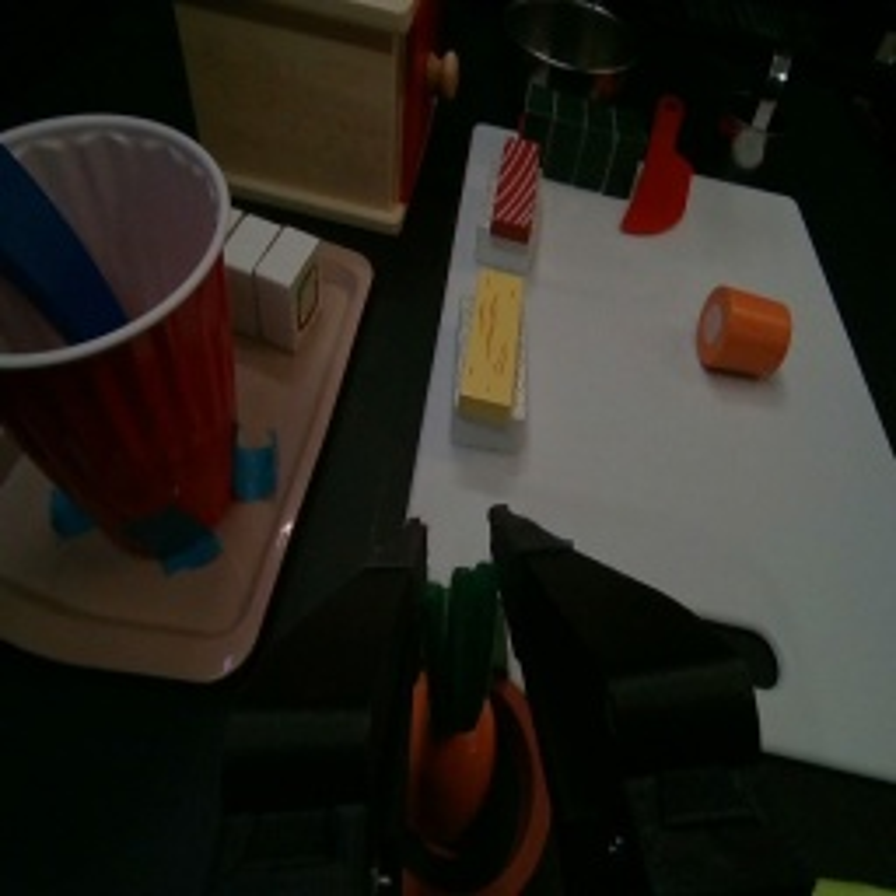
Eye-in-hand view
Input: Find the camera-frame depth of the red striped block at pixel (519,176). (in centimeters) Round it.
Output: roughly 34 cm
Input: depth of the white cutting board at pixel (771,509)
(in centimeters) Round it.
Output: roughly 28 cm
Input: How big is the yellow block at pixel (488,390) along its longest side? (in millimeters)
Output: roughly 70 mm
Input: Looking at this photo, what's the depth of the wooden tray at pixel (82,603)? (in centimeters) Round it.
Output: roughly 22 cm
